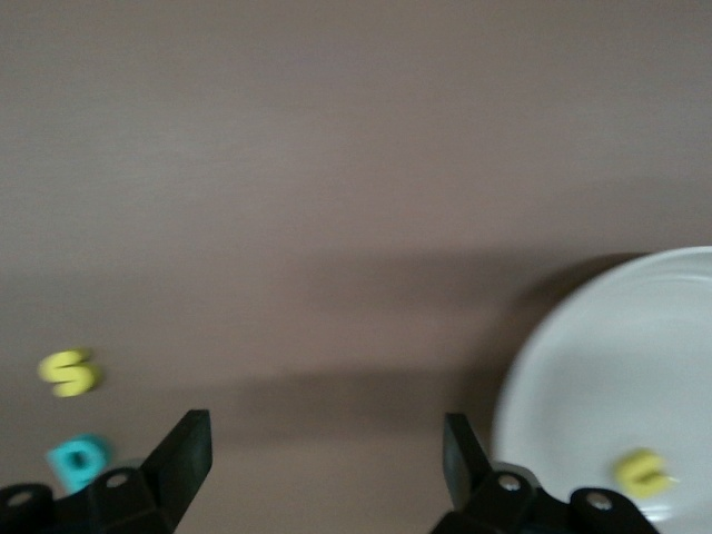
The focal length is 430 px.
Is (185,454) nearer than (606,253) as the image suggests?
Yes

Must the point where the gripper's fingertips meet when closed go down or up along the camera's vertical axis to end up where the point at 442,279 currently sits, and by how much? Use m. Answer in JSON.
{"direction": "up", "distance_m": 0.054}

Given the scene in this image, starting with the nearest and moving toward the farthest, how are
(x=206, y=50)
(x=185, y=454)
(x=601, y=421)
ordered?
(x=185, y=454), (x=206, y=50), (x=601, y=421)

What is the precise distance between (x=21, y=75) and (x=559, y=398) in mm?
327

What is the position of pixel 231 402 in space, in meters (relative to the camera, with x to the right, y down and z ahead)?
(-0.071, 0.074, 0.239)

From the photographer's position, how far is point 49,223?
0.225 m

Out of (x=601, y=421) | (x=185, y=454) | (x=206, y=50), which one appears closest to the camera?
(x=185, y=454)

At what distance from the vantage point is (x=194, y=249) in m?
0.227

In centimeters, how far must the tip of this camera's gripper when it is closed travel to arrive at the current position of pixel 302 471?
10.1

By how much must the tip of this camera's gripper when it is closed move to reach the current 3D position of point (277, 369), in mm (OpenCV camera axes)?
(-34, -4, 73)

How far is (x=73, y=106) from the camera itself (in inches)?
8.56

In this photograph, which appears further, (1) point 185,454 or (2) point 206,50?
(2) point 206,50

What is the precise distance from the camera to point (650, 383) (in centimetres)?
23.6

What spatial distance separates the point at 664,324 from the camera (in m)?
0.231

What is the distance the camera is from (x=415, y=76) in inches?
8.57

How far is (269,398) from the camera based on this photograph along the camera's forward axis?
239 millimetres

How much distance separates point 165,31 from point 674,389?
33.1cm

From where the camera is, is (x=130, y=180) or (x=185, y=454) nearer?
(x=185, y=454)

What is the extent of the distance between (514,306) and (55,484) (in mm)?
278

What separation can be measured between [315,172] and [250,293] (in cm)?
7.2

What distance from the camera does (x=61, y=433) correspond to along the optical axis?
24.0 centimetres

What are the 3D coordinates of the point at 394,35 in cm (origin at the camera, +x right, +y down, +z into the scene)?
(1.8, -11.7, 21.5)

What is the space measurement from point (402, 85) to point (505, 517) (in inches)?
7.63

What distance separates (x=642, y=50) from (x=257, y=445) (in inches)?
11.55

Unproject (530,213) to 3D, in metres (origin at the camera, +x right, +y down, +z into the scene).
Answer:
(0.091, -0.029, 0.227)

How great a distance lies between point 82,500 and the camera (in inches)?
4.26

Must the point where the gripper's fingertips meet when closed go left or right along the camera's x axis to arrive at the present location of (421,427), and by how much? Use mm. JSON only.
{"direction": "right", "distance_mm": 46}
